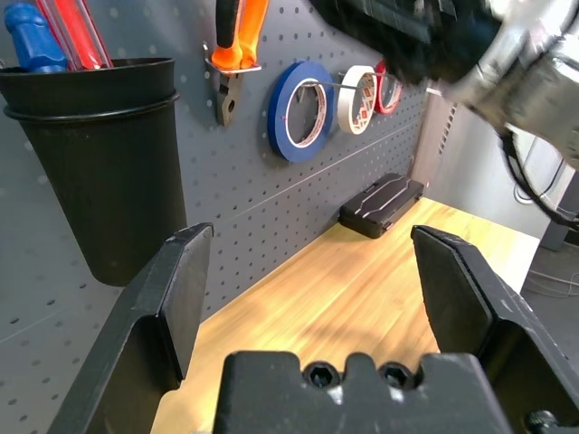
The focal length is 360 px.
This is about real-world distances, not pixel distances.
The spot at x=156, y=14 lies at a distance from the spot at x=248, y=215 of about 22.8 cm.
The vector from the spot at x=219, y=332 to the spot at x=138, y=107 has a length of 31.7 cm.
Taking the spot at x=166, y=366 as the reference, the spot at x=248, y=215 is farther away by 33.7 cm.
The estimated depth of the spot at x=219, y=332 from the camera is 41.9 cm.
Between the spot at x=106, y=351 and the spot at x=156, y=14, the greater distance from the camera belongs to the spot at x=156, y=14.
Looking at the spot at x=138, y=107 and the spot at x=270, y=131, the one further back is the spot at x=270, y=131.
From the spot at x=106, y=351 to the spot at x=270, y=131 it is 34.5 cm.
